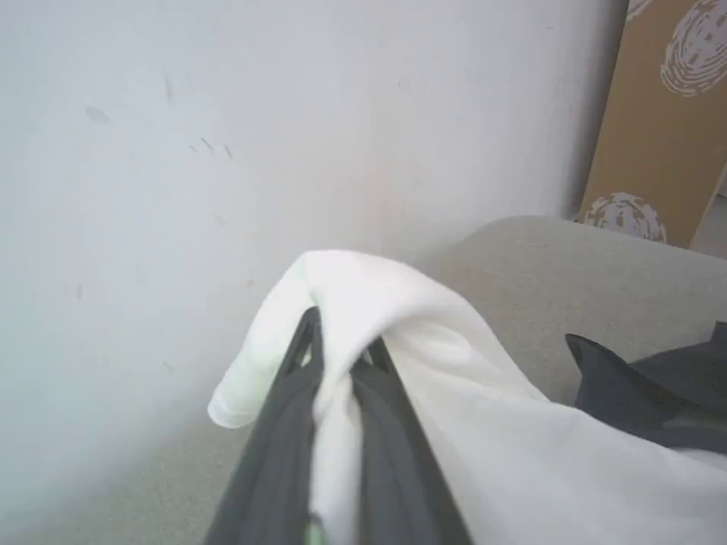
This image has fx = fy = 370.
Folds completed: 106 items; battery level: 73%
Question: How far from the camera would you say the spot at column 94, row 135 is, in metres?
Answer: 0.282 meters

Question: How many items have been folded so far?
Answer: 106 items

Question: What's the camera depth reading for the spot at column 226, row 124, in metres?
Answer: 0.344 meters

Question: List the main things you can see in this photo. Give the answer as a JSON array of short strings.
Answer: ["white cloth", "dark gripper fingers", "white wall", "grey surface", "brown panel with white patterns", "black object"]

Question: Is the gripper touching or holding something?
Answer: Yes, it is.

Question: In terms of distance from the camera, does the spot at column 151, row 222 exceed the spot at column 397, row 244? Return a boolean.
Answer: false

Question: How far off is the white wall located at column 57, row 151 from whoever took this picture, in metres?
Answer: 0.271 meters

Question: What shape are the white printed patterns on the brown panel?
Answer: They are roughly round, made up of curved lines.

